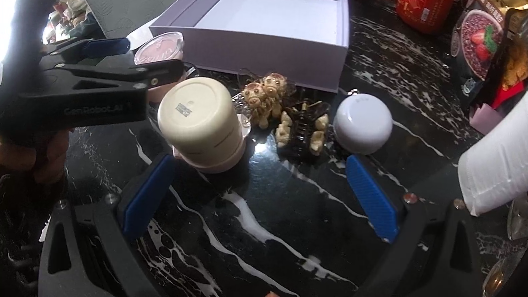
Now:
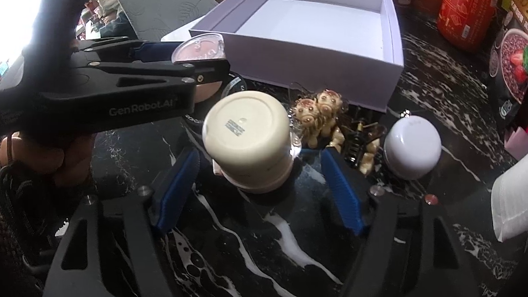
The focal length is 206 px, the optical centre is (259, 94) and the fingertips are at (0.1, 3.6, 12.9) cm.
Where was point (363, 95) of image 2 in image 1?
[313, 77]
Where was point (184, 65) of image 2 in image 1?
[137, 69]
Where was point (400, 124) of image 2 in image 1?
[347, 102]
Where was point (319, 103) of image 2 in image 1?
[265, 86]
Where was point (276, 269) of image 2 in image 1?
[238, 245]
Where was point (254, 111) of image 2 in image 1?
[200, 95]
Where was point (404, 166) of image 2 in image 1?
[353, 141]
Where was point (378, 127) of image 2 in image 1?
[323, 105]
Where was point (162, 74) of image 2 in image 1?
[117, 78]
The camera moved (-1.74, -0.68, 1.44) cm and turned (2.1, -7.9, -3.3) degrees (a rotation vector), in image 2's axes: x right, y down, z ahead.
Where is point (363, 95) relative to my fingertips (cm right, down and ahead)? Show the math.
Match in image 1: (313, 77)
Lens distortion: too large to triangulate
Estimated depth: about 17.6 cm
Right of the camera: about 9.8 cm
Down from the camera: about 0.1 cm
From the fingertips = (right, down, depth) - fingertips = (9.8, 0.1, 17.6) - (0.1, 3.6, 12.9) = (9.7, -3.5, 4.7) cm
Between the fingers? no
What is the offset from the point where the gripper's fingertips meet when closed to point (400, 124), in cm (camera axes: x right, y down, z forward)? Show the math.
Match in image 1: (347, 102)
Lens distortion: too large to triangulate
Estimated depth: about 13.0 cm
Right of the camera: about 10.8 cm
Down from the camera: about 2.3 cm
From the fingertips = (right, down, depth) - fingertips = (10.8, 2.3, 13.0) - (0.1, 3.6, 12.9) = (10.7, -1.3, 0.1) cm
Between the fingers? no
